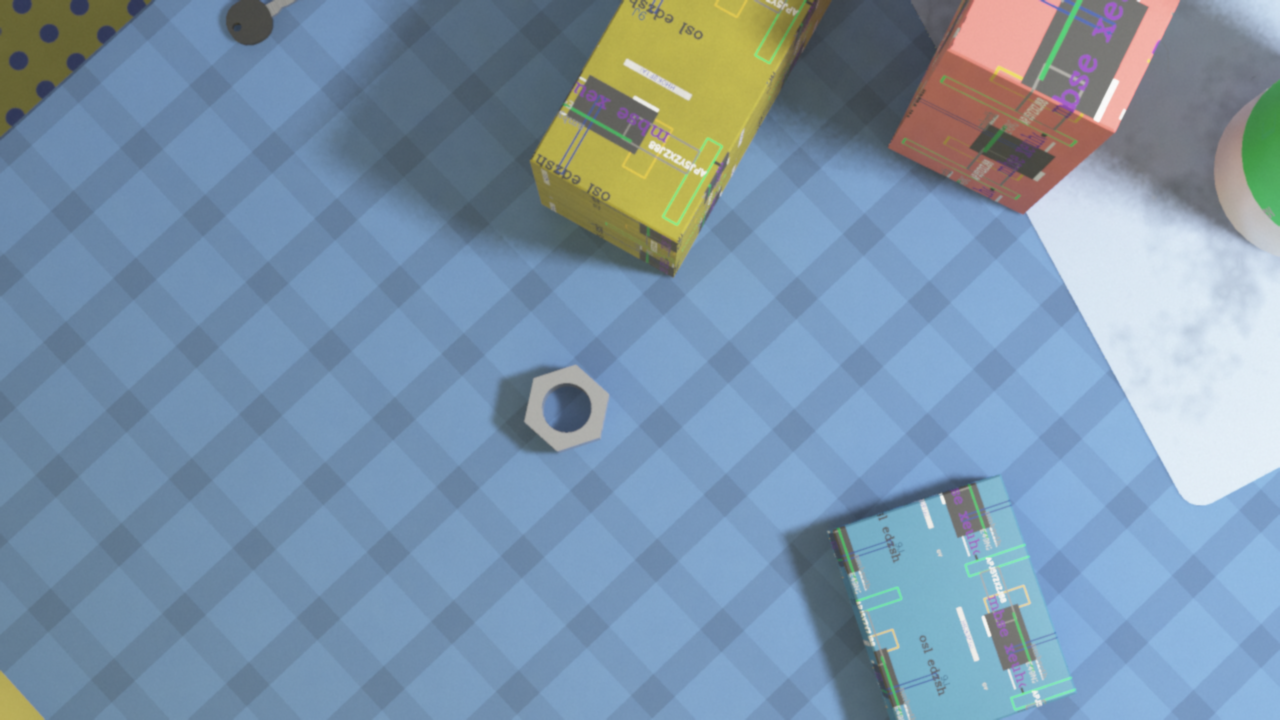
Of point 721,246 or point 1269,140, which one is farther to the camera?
point 721,246

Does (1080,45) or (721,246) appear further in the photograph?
(721,246)

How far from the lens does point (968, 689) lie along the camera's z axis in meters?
0.820

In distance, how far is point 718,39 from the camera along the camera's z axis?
0.776m

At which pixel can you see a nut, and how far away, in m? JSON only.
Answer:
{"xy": [551, 385], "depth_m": 0.843}

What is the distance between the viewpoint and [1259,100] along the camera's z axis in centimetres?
82.7

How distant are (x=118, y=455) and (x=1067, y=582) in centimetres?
40.5

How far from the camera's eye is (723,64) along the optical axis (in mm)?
775

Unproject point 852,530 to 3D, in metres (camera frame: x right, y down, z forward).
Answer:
(0.087, 0.070, 0.826)

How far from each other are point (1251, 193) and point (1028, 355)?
0.370ft

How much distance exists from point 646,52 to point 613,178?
0.051 metres

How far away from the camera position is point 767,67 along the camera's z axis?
775 mm

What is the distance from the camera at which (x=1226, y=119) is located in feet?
2.858

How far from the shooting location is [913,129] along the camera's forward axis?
0.821 m

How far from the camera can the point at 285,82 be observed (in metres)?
0.873

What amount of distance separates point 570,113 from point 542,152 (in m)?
0.018

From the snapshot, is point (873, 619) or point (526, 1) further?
point (526, 1)

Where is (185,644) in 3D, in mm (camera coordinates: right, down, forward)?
(-191, 119, 849)
